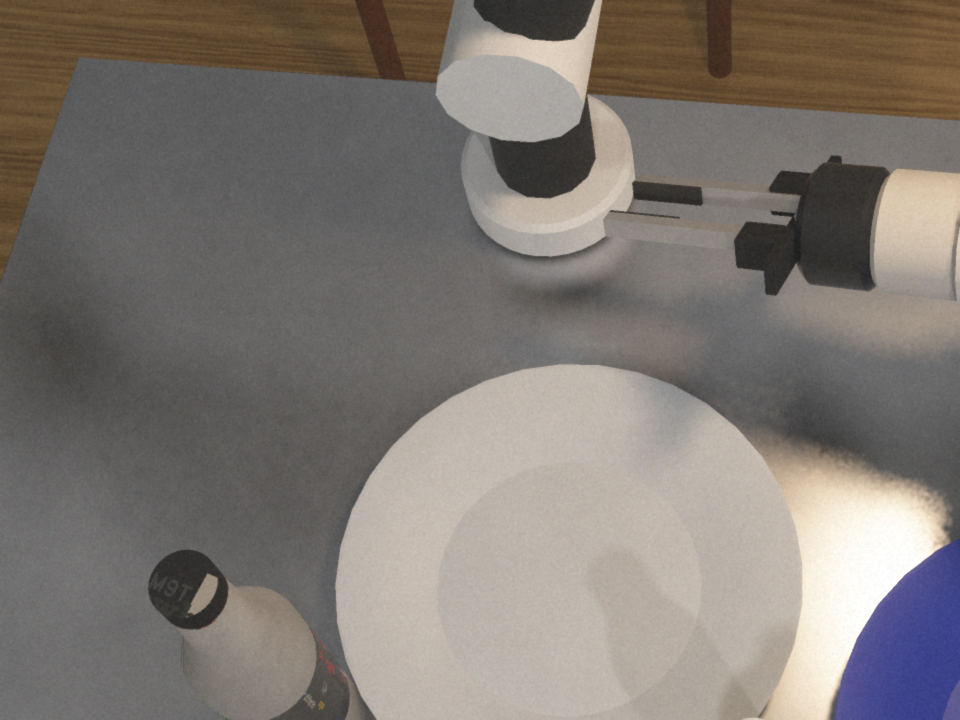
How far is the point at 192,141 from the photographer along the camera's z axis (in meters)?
1.074

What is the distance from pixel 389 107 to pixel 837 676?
0.458m

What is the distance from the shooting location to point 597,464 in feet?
3.046

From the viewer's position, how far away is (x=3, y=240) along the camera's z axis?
6.600 feet

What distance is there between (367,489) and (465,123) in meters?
0.211

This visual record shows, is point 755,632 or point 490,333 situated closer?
point 755,632

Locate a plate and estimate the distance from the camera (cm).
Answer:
(570,558), 90.6 cm

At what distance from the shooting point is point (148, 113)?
42.87 inches

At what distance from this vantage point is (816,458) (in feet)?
3.005

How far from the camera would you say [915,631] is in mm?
851

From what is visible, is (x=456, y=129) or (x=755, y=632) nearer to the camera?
(x=755, y=632)

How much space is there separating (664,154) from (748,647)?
32.1 centimetres

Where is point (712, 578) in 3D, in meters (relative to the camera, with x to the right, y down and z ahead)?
(0.126, 0.118, 0.888)

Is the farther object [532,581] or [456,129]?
[456,129]

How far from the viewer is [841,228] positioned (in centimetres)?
78.6

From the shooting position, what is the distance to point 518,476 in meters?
0.932

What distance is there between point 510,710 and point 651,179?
293 millimetres

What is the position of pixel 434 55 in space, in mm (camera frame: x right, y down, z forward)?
(-57, -379, 2043)
